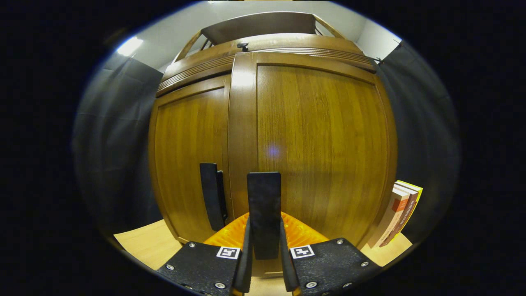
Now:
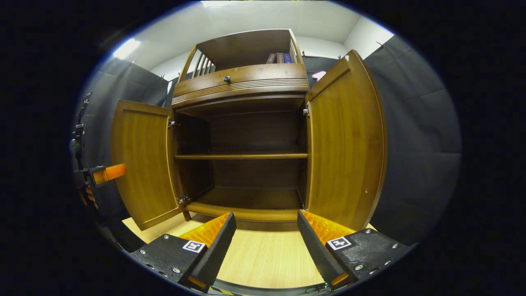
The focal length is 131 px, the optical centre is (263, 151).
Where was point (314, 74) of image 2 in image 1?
hidden
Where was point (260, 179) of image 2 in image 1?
hidden
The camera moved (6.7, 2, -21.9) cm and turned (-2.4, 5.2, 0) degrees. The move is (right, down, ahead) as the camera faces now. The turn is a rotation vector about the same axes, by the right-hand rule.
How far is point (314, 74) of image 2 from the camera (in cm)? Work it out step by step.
Same point in image 1: hidden, so can't triangulate
Depth: about 86.3 cm
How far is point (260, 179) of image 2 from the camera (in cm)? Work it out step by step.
Same point in image 1: hidden, so can't triangulate
Depth: about 79.5 cm
